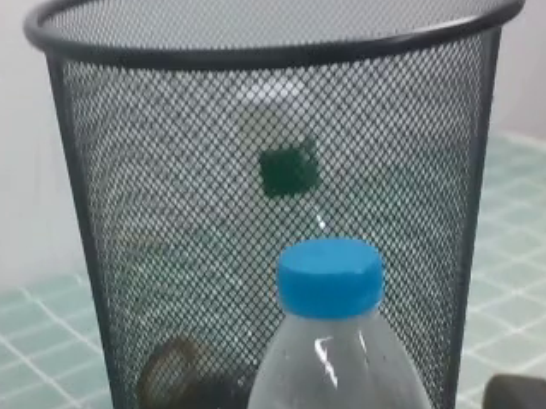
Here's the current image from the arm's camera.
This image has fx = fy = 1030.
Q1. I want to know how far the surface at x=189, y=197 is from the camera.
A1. 17.3 inches

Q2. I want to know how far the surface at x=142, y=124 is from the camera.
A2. 16.9 inches

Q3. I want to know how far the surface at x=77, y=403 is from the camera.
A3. 26.3 inches

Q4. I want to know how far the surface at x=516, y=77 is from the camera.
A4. 45.0 inches

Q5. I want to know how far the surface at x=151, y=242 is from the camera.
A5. 18.2 inches

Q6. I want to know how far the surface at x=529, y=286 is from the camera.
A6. 31.6 inches

